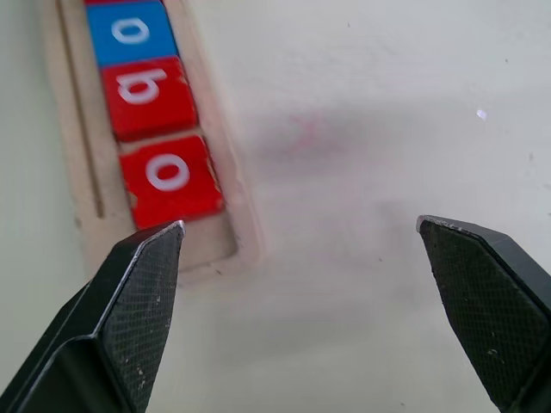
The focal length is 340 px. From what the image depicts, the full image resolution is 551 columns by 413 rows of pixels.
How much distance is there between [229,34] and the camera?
161 millimetres

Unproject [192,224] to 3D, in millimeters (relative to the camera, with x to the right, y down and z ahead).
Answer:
(-29, 7, 126)

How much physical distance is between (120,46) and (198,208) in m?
0.077

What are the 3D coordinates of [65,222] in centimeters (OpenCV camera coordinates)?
(-7.5, 0.6, 12.2)

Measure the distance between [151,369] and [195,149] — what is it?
8.4 centimetres

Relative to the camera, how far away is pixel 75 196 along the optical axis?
124mm

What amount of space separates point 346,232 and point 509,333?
0.232 ft

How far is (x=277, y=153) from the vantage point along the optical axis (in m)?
0.142

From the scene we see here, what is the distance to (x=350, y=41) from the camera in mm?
169

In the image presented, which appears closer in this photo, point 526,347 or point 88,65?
point 526,347

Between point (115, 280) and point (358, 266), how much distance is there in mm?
88

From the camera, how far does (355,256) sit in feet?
0.419

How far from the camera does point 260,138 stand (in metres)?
0.144

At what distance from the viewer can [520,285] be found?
0.063m

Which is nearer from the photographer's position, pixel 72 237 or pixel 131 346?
pixel 131 346

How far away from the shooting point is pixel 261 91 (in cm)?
15.2

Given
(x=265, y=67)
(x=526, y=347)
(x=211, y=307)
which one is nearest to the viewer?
(x=526, y=347)

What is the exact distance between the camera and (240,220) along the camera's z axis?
12.9cm

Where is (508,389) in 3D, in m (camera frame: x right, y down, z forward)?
(0.046, 0.036, 0.065)

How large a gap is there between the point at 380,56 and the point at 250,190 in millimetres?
98

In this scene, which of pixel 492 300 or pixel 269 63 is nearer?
pixel 492 300

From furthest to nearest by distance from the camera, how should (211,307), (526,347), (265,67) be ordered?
(265,67)
(211,307)
(526,347)

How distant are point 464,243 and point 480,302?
0.013m
